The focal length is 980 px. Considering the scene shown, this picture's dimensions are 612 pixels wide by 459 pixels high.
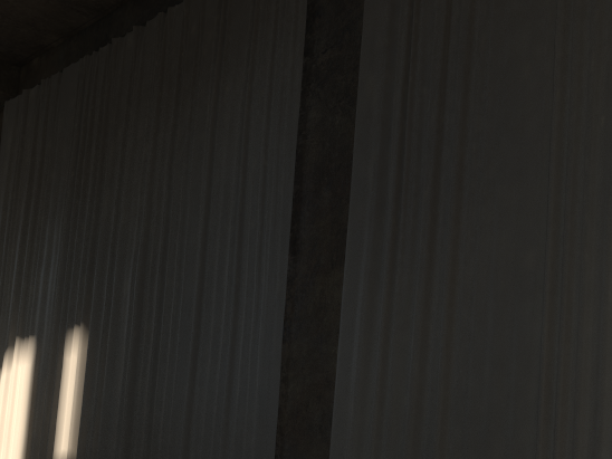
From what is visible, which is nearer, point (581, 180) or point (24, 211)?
point (581, 180)

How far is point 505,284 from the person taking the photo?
879cm

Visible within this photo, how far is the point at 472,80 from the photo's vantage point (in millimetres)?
9839

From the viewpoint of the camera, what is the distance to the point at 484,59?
32.1ft

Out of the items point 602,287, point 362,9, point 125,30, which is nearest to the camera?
point 602,287

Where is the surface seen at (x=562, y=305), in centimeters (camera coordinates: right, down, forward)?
(216, 62, 821)

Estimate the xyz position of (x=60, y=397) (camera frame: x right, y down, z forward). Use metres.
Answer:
(-3.51, 2.39, 14.22)

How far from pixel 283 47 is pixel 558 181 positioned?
4.66 m

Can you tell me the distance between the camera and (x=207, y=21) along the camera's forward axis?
45.0 feet

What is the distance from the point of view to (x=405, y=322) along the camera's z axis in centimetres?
960

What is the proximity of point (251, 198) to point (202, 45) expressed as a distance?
2.72 meters

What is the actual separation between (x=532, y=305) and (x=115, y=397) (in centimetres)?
670

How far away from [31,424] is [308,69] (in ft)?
22.3

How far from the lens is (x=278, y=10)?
41.4 ft

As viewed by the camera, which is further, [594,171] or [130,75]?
[130,75]

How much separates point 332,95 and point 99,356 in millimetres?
4914

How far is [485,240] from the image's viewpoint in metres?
9.11

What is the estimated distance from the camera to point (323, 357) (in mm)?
10583

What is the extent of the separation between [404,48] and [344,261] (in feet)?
7.39

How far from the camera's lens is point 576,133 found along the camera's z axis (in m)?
8.67

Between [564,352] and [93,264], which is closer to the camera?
[564,352]

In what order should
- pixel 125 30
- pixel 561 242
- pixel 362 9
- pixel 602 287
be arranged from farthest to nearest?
pixel 125 30, pixel 362 9, pixel 561 242, pixel 602 287

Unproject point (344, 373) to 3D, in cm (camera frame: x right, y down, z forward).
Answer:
(38, 146, 1002)
